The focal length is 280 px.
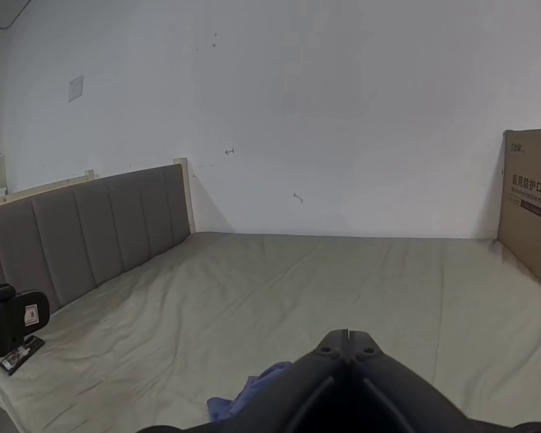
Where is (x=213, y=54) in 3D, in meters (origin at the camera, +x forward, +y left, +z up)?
(1.213, 0.323, 0.781)

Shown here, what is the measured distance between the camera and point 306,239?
1158 millimetres

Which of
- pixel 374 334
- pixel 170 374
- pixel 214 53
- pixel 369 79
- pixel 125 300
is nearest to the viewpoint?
pixel 170 374

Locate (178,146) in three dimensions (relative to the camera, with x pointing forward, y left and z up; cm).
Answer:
(139.6, 49.5, 35.7)

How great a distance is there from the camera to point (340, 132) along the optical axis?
3.595 feet

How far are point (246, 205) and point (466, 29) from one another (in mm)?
1287

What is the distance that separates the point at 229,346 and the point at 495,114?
4.133 feet

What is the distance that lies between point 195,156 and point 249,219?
0.422 metres

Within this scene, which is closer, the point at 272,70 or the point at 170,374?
the point at 170,374

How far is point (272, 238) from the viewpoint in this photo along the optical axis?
121.9cm

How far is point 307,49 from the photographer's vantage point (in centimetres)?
105.3

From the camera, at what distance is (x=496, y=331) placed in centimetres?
41.7

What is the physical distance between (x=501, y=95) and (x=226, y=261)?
4.276 feet

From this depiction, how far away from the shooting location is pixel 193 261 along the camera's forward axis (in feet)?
3.394

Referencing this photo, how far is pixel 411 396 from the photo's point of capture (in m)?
0.057

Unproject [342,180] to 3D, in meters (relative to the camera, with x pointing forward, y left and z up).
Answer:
(1.141, -0.304, 0.154)

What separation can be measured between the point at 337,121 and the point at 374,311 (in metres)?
0.799

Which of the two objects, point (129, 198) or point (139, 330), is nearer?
point (139, 330)

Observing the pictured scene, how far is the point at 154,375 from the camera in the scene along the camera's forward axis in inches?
18.27

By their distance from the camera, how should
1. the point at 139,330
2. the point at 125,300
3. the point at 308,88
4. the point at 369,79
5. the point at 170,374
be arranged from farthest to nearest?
the point at 308,88 > the point at 369,79 > the point at 125,300 > the point at 139,330 > the point at 170,374

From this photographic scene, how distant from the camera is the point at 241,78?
1.192 metres

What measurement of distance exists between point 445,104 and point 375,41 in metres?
0.397

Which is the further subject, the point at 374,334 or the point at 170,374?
the point at 374,334
